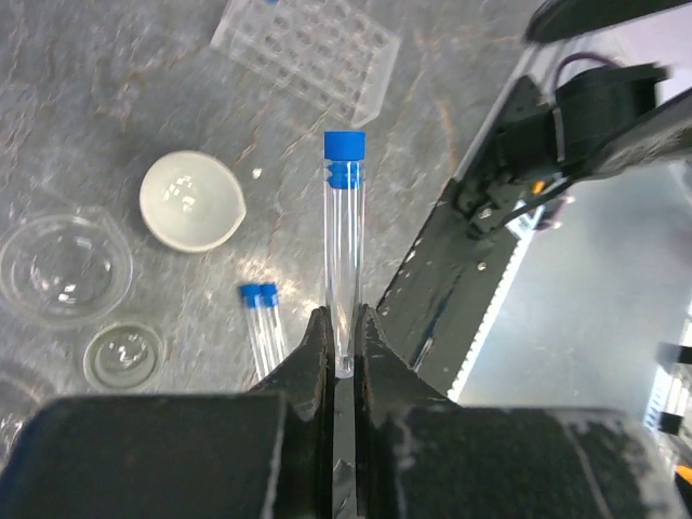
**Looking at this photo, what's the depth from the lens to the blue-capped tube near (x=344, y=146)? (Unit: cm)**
around 12.3 cm

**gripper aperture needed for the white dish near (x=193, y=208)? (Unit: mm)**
around 64 mm

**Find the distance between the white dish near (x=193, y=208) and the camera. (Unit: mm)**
around 285 mm

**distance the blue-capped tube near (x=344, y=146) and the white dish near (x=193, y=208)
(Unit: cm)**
around 19.3 cm

